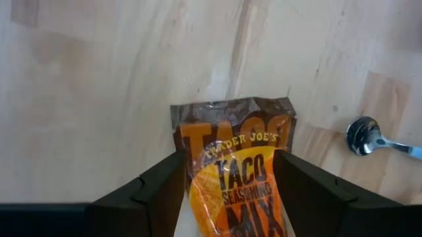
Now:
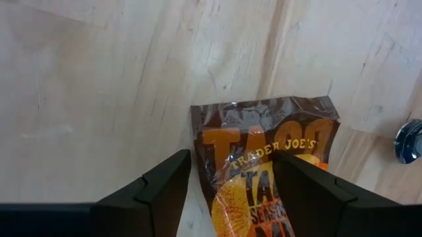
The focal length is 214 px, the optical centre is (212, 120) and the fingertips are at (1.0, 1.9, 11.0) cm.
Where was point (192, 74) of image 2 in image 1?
[171, 80]
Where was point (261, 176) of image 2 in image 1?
[231, 164]
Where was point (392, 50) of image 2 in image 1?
[340, 59]
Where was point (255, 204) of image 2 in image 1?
[227, 188]
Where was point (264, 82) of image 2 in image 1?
[232, 86]
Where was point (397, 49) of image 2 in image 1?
[344, 58]
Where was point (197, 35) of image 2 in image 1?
[174, 49]
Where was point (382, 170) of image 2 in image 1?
[343, 162]
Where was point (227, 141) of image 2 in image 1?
[201, 134]
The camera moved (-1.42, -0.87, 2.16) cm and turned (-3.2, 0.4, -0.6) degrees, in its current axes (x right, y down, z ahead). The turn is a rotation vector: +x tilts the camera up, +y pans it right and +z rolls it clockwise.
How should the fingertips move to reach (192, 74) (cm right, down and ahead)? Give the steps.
Match in image 1: (171, 80)
Lens distortion: small
Corrected for the turn = (171, 80) rotated by (3.2, -0.4, 0.6) degrees = (169, 67)
Parallax in x = 169 - 192 = -23 px
Pixels from centre = 169 - 212 = -43 px
Depth = (focal length * move right - pixels from centre * move ahead) / parallax = (214 * (-1.42) - (-43) * 2.16) / (-23) = (-303.88 - (-92.88)) / (-23) = -211 / (-23) = 9.2 cm
Right of the camera = (x - centre x) * depth / focal length = (192 - 212) * 9.2 / 214 = -0.9 cm
Down from the camera = (y - centre y) * depth / focal length = (74 - 120) * 9.2 / 214 = -2.0 cm
From the fingertips = (right, down, depth) - fingertips = (-0.9, -2.0, 9.2) - (1.0, 1.9, 11.0) = (-1.9, -3.9, -1.8) cm
Is that point where the fingertips would close? no
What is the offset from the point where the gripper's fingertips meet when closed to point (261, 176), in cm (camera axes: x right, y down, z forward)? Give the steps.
Match in image 1: (231, 164)
Lens distortion: small
Corrected for the turn = (231, 164) rotated by (3.2, -0.4, 0.6) degrees = (229, 152)
Parallax in x = 229 - 261 = -32 px
Pixels from centre = 229 - 212 = 17 px
Depth = (focal length * move right - pixels from centre * move ahead) / parallax = (214 * (-1.42) - 17 * 2.16) / (-32) = (-303.88 - 36.72) / (-32) = -340.6 / (-32) = 10.6 cm
Right of the camera = (x - centre x) * depth / focal length = (261 - 212) * 10.6 / 214 = 2.4 cm
Down from the camera = (y - centre y) * depth / focal length = (176 - 120) * 10.6 / 214 = 2.8 cm
From the fingertips = (right, down, depth) - fingertips = (2.4, 2.8, 10.6) - (1.0, 1.9, 11.0) = (1.4, 0.9, -0.4) cm
Is that point where the fingertips would close? yes
